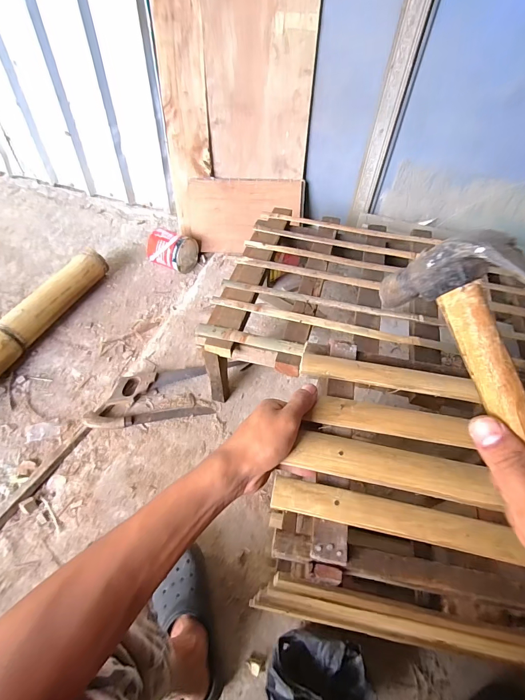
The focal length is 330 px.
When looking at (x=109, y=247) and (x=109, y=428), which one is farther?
(x=109, y=247)

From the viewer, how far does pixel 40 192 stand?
1.913 meters

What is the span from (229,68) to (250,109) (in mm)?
136

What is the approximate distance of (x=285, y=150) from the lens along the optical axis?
128.8cm

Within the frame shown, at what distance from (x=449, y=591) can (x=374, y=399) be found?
794 millimetres

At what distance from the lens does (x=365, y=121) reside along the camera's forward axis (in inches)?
45.41

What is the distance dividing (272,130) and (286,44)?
245mm

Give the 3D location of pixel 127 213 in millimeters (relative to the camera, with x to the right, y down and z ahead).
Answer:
(-729, -735, 1804)

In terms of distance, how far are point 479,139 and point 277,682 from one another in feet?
5.021

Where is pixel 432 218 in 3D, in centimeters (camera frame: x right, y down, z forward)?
(65.0, -50.5, 128.3)

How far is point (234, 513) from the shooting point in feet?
2.749

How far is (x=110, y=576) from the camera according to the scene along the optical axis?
25.5cm

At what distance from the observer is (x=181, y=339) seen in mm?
1199

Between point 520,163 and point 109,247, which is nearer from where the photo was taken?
point 520,163

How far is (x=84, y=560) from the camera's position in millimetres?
257

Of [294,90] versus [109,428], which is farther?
[294,90]

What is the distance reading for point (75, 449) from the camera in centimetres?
93.4

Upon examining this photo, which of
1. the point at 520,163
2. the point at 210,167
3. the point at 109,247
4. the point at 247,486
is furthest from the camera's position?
the point at 109,247

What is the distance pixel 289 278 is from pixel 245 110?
2.067 ft

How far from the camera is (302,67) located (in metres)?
1.101

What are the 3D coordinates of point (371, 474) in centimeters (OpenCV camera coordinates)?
(10.3, 11.8, 31.7)

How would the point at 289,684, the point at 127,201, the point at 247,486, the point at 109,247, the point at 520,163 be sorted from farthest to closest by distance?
the point at 127,201
the point at 109,247
the point at 520,163
the point at 289,684
the point at 247,486

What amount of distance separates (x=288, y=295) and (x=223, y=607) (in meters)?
0.722
